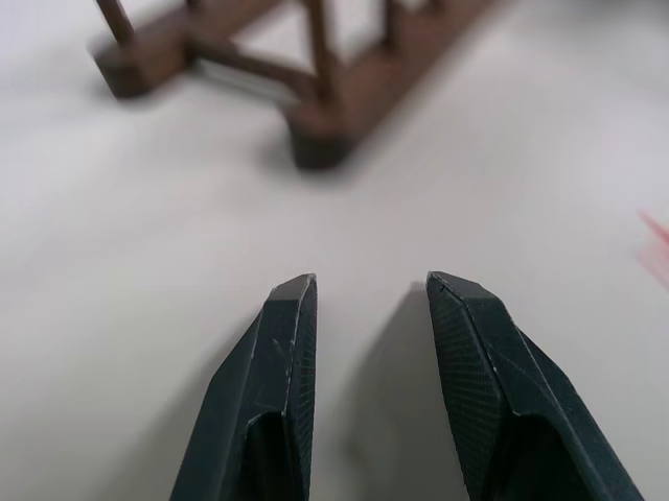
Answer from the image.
What's the 3D distance pixel 430,273 to pixel 132,62?
Answer: 13.8 centimetres
Guess how far pixel 430,273 is from the lens.
Answer: 9.9 centimetres
how much behind pixel 313,423 is pixel 132,62
Answer: 7.1 centimetres
Which object has the greater depth, pixel 417,405 or pixel 410,64?
Answer: Pixel 410,64
